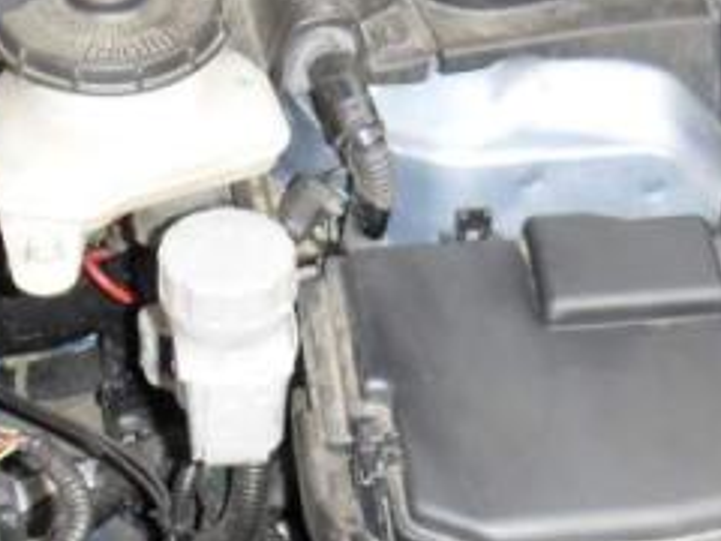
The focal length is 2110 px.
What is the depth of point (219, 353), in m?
0.77
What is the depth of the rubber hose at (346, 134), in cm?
88.0
